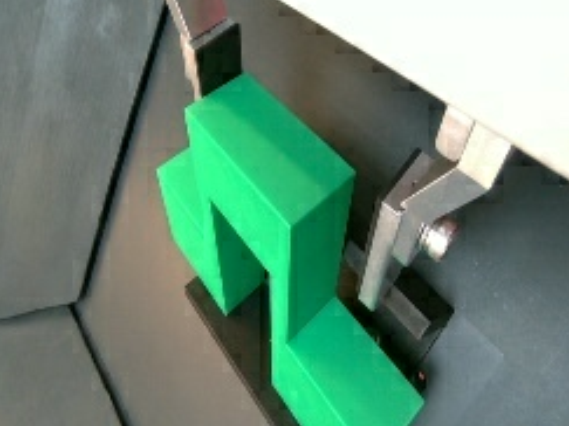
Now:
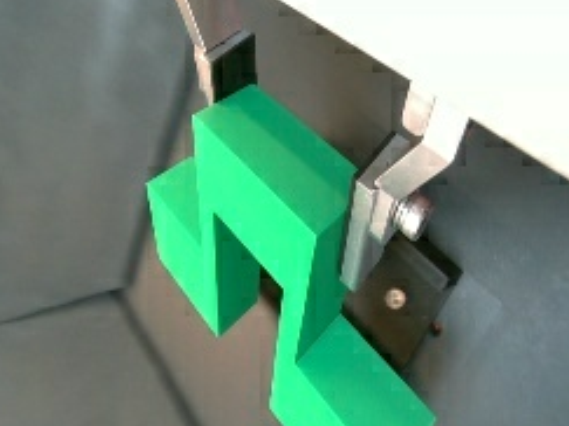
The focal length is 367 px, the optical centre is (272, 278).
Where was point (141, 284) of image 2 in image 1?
[96, 299]
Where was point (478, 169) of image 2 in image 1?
hidden
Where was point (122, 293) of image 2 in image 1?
[76, 309]
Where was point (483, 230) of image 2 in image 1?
[481, 259]
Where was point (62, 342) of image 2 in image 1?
[4, 360]
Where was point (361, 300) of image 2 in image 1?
hidden
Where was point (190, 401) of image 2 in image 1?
out of view
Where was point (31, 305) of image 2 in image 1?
out of view
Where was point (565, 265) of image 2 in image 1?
out of view
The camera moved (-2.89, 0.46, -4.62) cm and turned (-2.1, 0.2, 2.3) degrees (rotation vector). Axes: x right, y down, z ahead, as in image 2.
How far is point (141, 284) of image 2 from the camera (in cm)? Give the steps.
In image 1: (96, 299)
Lens distortion: small
With the camera's turn undone = (96, 299) rotated by (2.1, -0.2, -2.3) degrees = (95, 293)
Parallax in x = 95 - 141 = -46 px
Pixels from centre = 95 - 272 = -177 px
Depth = (focal length * move right - pixels from centre * move ahead) / parallax = (367 * (-2.89) - (-177) * (-4.62)) / (-46) = (-1060.63 - 817.74) / (-46) = -1878.37 / (-46) = 40.8 cm
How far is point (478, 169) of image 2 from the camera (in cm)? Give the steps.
In image 1: hidden, so can't triangulate
Depth by eye ~ 21.1 cm
